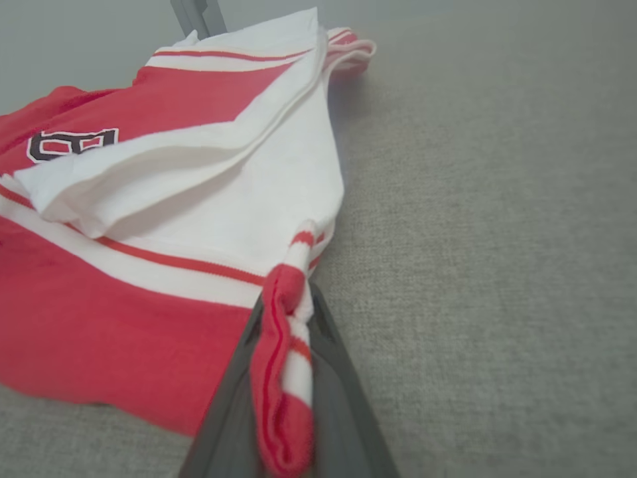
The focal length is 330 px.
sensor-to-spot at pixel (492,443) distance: 7.1 cm
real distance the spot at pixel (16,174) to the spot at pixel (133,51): 57.7 cm
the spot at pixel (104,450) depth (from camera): 8.0 cm
